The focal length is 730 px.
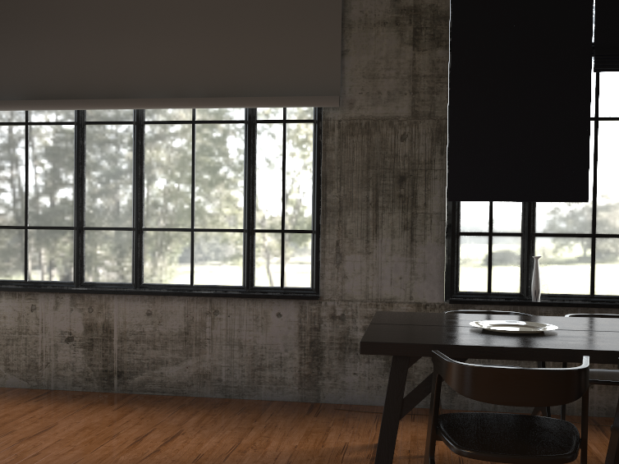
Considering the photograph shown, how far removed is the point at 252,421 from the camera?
6.03 metres

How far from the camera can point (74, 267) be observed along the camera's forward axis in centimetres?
720

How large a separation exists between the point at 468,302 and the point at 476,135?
1.50m

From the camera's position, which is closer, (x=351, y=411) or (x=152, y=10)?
(x=351, y=411)

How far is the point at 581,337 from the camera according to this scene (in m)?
4.17

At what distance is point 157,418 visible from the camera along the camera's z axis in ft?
20.0

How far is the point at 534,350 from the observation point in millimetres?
3733

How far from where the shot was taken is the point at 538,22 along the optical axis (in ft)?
21.3

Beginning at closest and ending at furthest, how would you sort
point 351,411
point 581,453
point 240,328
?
point 581,453
point 351,411
point 240,328

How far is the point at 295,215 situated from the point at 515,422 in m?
3.53

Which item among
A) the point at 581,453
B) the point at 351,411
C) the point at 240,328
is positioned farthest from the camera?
the point at 240,328

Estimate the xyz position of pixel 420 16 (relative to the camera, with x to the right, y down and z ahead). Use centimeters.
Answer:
(100, -195, 663)

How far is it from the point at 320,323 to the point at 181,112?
7.96 ft

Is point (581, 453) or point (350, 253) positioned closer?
point (581, 453)

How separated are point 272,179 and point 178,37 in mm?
1602

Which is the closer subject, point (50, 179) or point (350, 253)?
point (350, 253)

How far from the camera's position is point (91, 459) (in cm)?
495

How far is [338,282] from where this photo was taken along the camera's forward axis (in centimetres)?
672

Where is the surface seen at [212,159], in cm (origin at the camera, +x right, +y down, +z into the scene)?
(-94, -69, 701)

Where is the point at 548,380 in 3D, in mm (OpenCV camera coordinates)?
(1056, 656, 3195)

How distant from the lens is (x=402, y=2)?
665cm

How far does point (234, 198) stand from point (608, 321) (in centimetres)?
354

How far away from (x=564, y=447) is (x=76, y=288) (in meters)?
5.13
